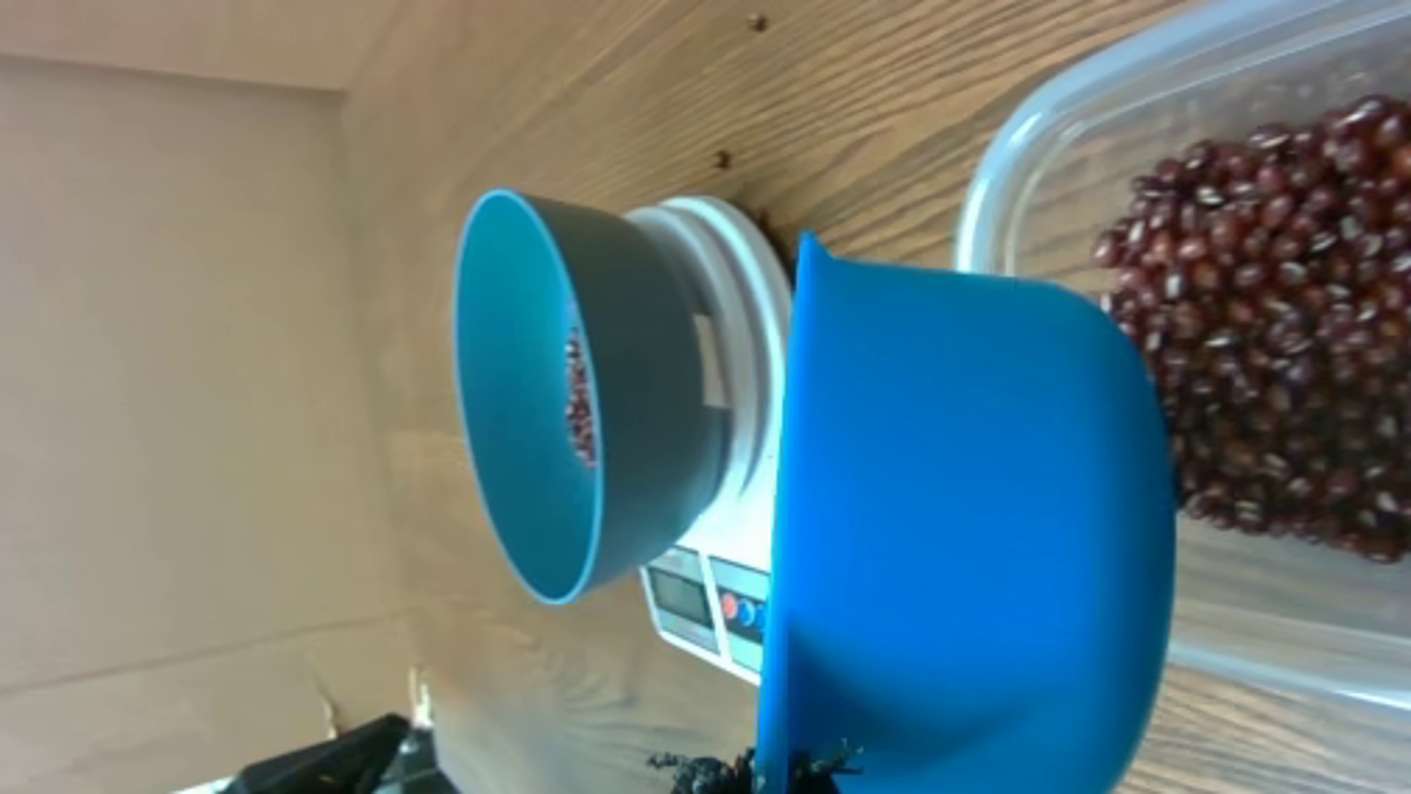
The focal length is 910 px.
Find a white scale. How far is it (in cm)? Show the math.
Position in the image: (705, 582)
Edges: (705, 198), (727, 668)
Size in the image = √((727 - 705)² + (668 - 198)²) = 471 px
Actual size ≈ 21.7 cm
Distance = focal length · actual size / size in the image = 910 · 21.7 / 471 = 41.9 cm
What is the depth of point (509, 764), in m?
0.853
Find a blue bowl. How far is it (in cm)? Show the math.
Position in the image: (568, 272)
Edges: (546, 198), (619, 574)
Size in the image = √((619 - 546)² + (574 - 198)²) = 383 px
Actual size ≈ 13.8 cm
Distance = focal length · actual size / size in the image = 910 · 13.8 / 383 = 32.8 cm
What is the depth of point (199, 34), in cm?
78.4
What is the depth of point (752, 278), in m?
0.355
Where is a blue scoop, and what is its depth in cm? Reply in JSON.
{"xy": [970, 596], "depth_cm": 10.4}
